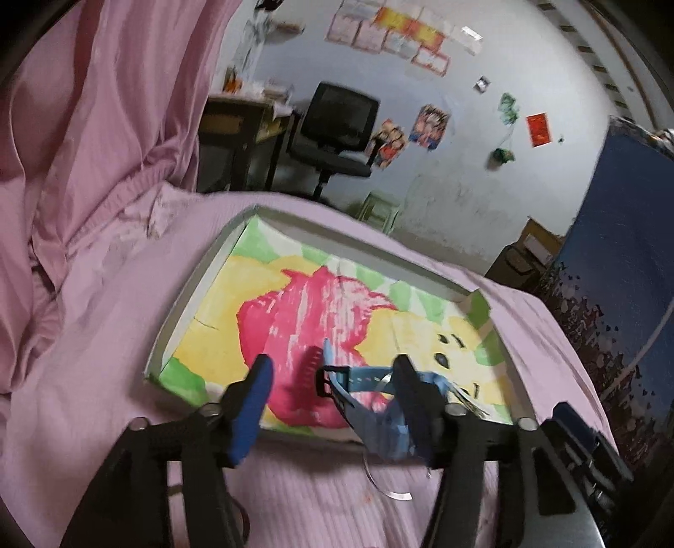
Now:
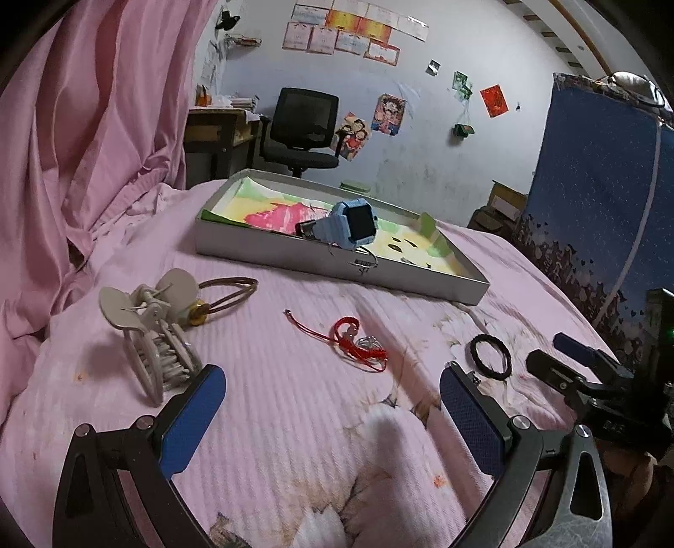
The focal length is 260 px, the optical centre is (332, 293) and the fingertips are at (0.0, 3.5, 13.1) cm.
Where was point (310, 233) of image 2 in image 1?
[340, 406]
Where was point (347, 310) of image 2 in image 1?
[373, 532]
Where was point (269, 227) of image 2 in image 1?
[273, 339]
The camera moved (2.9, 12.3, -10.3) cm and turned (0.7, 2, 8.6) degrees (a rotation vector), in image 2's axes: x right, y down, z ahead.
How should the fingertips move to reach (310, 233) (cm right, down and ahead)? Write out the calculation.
Match in image 1: (340, 406)
Lens distortion: small
With the camera's turn undone = (340, 406) rotated by (-0.7, -2, -8.6) degrees = (348, 408)
Disparity in y = 408 - 233 = 175 px
Pixels from centre = 408 - 293 = 115 px
Depth = (focal length * move down - pixels from centre * move ahead) / disparity = (260 * 12.3 - 115 * (-10.3)) / 175 = (3198 - (-1184.5)) / 175 = 4382.5 / 175 = 25.0 cm
Right of the camera = (x - centre x) * depth / focal length = (310 - 332) * 25.0 / 260 = -2.1 cm
Down from the camera = (y - centre y) * depth / focal length = (233 - 293) * 25.0 / 260 = -5.8 cm
Offset = (right, down, depth) - fingertips = (-2.1, -5.8, 25.0) - (0.0, 3.5, 13.1) = (-2.1, -9.3, 11.9) cm
Is that point where the fingertips would close? no
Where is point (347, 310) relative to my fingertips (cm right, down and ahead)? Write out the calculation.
Match in image 1: (373, 532)
Lens distortion: too large to triangulate
Depth ~ 20.6 cm
Right of the camera = (x - centre x) * depth / focal length = (347 - 332) * 20.6 / 260 = 1.2 cm
Down from the camera = (y - centre y) * depth / focal length = (310 - 293) * 20.6 / 260 = 1.3 cm
Offset = (right, down, depth) - fingertips = (1.2, 1.3, 20.6) - (0.0, 3.5, 13.1) = (1.2, -2.2, 7.5) cm
Is that point where the fingertips would close? no
